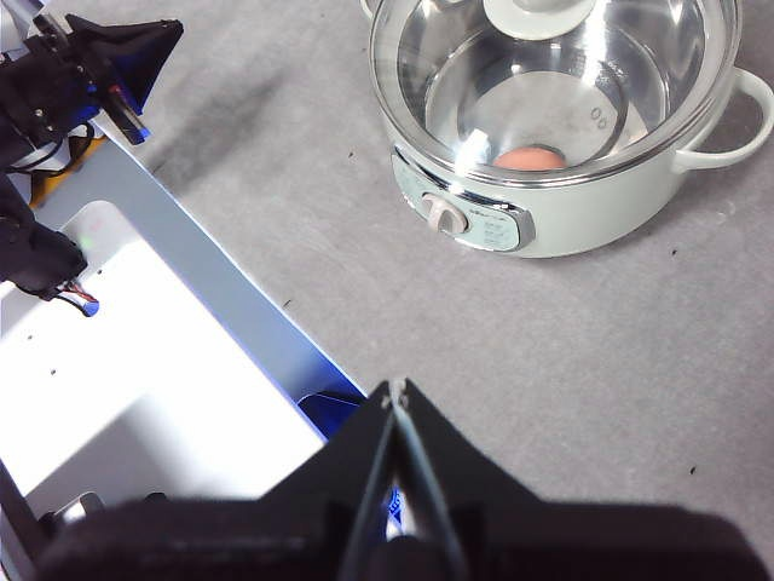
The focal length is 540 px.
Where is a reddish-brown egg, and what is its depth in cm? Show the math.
Position in the image: (531, 159)
Edge pixels: (498, 158), (561, 158)
Size in pixels = 561 - 498 = 63 px
Physical size ≈ 5.1 cm
Distance from the camera = focal length * physical size / size in pixels = 540 * 5.1 / 63 = 43.7 cm
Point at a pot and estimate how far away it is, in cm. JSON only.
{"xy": [569, 206], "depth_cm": 35.4}
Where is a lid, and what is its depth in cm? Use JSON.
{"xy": [556, 73], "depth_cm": 47.5}
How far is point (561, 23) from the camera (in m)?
0.332
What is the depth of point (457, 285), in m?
0.467
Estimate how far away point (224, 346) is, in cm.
48.5
